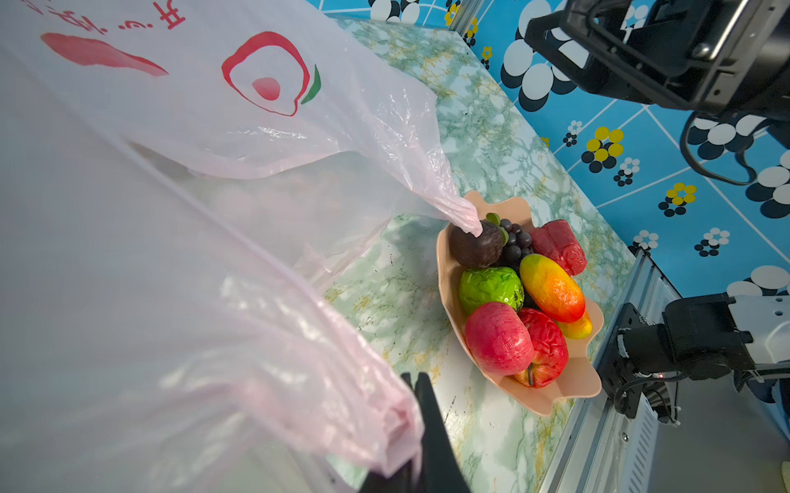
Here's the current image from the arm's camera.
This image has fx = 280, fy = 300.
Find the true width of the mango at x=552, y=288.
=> Approximately 4.5 centimeters
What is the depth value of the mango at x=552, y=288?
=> Approximately 29.9 centimeters
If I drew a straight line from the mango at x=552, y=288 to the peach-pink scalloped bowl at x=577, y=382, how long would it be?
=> Approximately 11.1 centimeters
